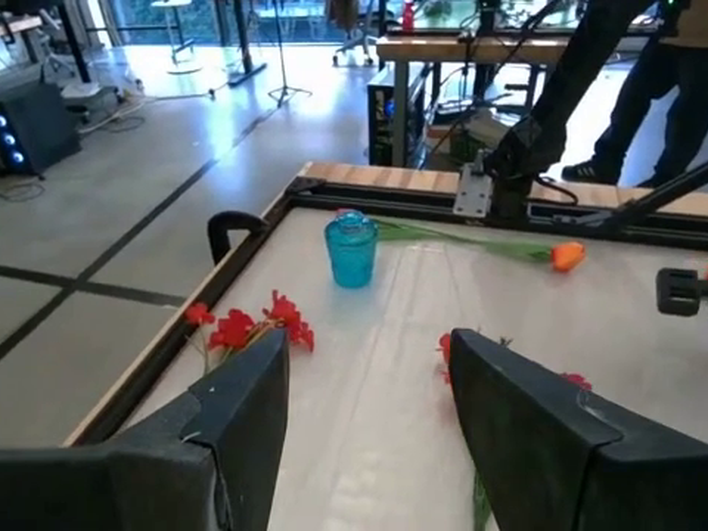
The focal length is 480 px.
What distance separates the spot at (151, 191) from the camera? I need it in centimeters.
278 cm
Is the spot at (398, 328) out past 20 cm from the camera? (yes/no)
yes
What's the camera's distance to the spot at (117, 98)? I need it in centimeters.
397 cm
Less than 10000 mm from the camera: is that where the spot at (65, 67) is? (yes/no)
yes
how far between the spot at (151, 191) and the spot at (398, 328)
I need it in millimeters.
2582 mm
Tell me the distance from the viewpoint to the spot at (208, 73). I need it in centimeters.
473 cm
